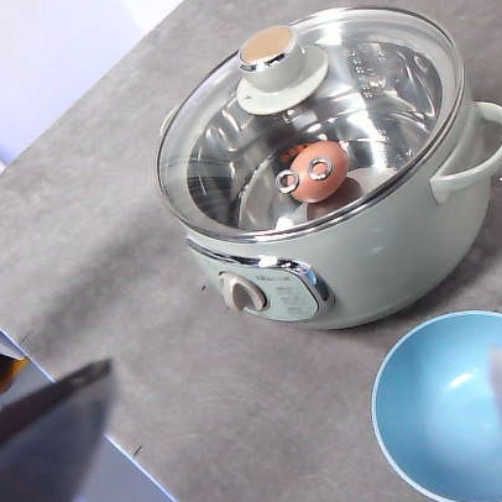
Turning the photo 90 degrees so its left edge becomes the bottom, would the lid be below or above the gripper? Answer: above
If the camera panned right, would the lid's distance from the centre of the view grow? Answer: no
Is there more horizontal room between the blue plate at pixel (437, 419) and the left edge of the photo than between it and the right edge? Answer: yes
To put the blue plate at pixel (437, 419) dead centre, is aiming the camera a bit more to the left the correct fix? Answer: no
